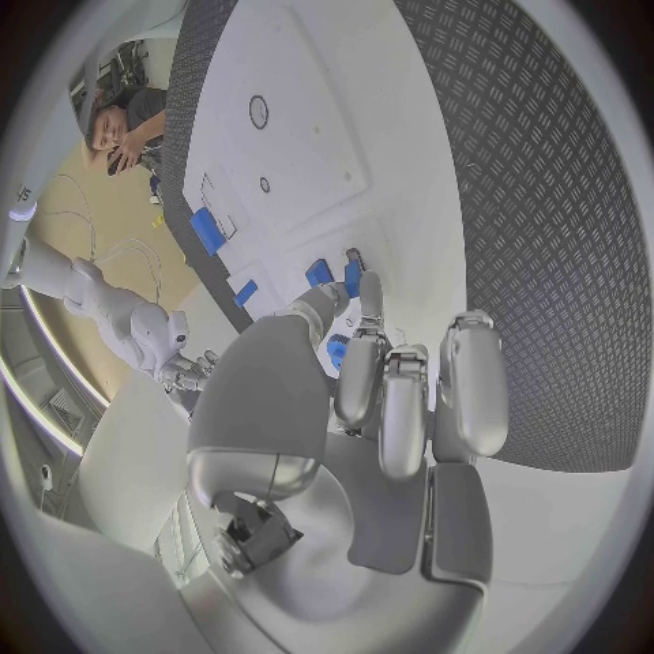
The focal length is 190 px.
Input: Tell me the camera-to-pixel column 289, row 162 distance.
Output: About 4.4 in
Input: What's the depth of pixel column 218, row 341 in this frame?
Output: About 54.8 in
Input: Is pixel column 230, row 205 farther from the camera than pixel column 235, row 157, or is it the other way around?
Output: Pixel column 230, row 205
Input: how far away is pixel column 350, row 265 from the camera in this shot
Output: About 5.3 in
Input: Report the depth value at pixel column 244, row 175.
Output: About 5.7 in
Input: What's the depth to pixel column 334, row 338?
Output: About 9.4 in
